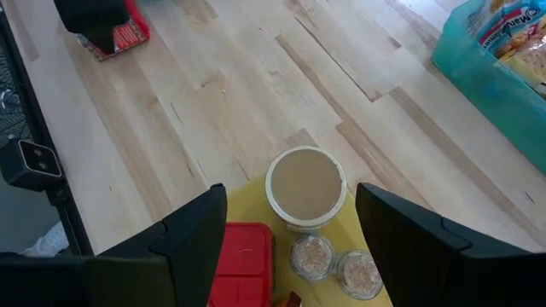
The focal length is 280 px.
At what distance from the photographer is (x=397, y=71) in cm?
35.2

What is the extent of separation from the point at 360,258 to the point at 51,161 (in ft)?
1.15

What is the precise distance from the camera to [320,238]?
237mm

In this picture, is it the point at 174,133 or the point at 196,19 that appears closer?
the point at 174,133

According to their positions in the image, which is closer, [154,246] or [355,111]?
[154,246]

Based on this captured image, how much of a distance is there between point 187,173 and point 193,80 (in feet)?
0.42

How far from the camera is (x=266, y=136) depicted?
0.33 meters

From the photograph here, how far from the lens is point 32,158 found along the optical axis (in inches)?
11.73

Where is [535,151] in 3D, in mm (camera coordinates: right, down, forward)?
(279, -1, 291)

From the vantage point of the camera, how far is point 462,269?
0.200ft

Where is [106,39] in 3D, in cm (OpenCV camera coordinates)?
(-20.7, -14.1, 34.5)

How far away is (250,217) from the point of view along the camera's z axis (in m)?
0.30

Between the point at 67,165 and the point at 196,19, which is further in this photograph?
the point at 196,19

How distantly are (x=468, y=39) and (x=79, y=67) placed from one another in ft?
1.61

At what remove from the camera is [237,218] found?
30.3 centimetres

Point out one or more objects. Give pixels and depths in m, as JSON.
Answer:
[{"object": "tan-lidded can", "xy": [306, 188], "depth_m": 0.198}, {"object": "red box", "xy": [243, 257], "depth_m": 0.211}]

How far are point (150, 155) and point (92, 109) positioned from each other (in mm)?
112

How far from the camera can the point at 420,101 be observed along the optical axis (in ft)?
1.10
